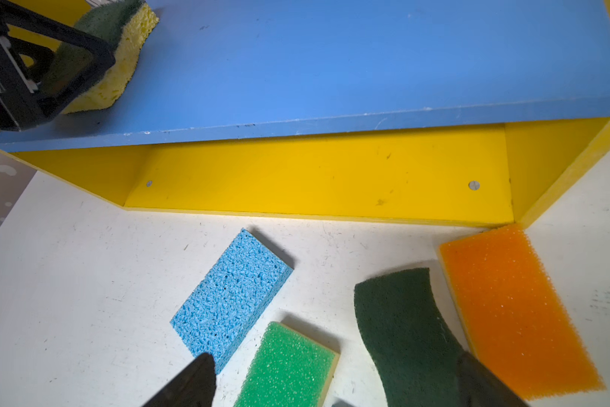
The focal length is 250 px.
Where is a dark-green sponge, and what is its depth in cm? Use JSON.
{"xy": [415, 349], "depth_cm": 19.1}
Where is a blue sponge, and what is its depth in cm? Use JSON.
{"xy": [233, 295], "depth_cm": 26.0}
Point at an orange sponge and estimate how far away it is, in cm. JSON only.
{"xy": [524, 340], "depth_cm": 18.1}
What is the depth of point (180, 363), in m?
0.263
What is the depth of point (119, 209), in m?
0.381
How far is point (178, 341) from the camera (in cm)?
27.3
